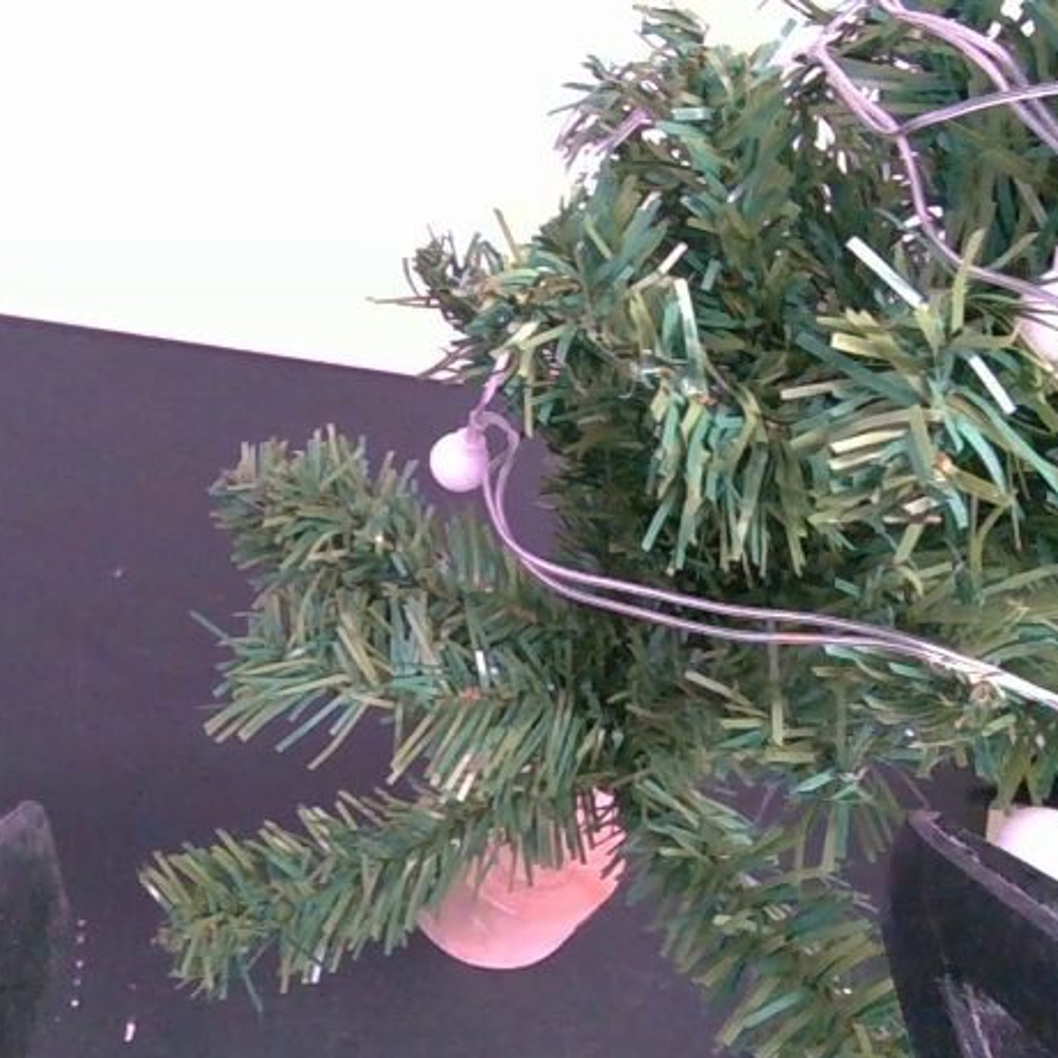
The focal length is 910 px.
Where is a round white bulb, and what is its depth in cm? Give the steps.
Location: (458, 458)
Opposite edges: (460, 431), (460, 491)
Apparent size = 491 − 431 = 60 px
Real size ≈ 1.5 cm
Depth = focal length × real size ÷ apparent size = 910 × 1.5 ÷ 60 = 22.8 cm
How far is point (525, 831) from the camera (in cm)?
26.7
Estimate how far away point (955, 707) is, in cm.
12.6
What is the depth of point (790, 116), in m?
0.186
